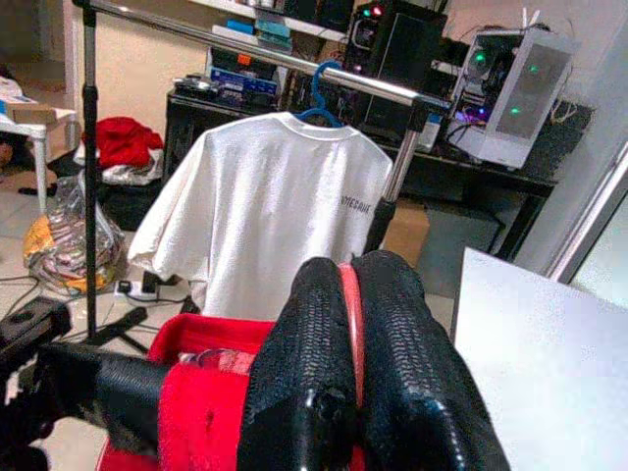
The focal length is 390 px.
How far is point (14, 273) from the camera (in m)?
1.328
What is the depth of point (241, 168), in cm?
61.8
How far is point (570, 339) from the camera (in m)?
0.444
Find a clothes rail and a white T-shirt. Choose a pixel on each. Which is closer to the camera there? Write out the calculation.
Clothes rail: at (424, 103), depth ~ 54.6 cm
White T-shirt: at (271, 191), depth ~ 64.8 cm
Compare the depths: 54.6 < 64.8
Closer: clothes rail
